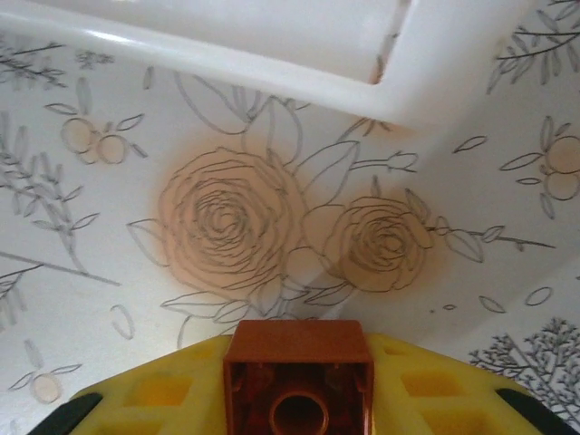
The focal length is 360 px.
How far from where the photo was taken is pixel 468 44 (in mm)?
88

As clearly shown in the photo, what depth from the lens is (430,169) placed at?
0.092 m

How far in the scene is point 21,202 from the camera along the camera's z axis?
101 millimetres

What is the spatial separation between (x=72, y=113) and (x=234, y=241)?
2.24 inches

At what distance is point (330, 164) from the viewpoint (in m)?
0.094

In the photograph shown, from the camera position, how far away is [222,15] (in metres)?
0.091

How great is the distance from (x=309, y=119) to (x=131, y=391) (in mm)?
73

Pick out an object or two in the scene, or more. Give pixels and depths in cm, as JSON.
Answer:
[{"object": "white bin", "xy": [273, 63], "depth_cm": 6.0}, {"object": "brown brick", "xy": [299, 348], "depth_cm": 8.0}]

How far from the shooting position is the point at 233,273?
99 mm

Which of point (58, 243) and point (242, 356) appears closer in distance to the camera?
point (242, 356)

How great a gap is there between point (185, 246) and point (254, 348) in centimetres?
3.6

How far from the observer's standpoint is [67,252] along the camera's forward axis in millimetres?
102

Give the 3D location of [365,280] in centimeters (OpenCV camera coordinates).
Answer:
(2.0, 1.7, 9.7)

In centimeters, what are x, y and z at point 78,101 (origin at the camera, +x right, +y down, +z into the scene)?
(-5.9, -3.2, 9.6)

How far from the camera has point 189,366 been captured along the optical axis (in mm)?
73

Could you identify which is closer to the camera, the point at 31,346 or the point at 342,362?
the point at 342,362

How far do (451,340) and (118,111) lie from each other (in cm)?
11.1
